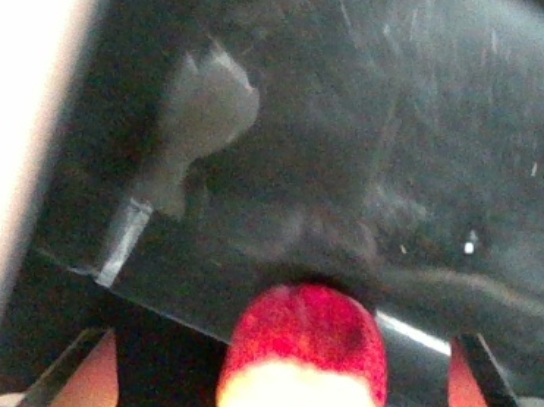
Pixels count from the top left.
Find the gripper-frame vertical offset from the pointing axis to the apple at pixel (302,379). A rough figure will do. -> Move 3 cm down.
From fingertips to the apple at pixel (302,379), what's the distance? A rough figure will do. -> I estimate 6 cm.
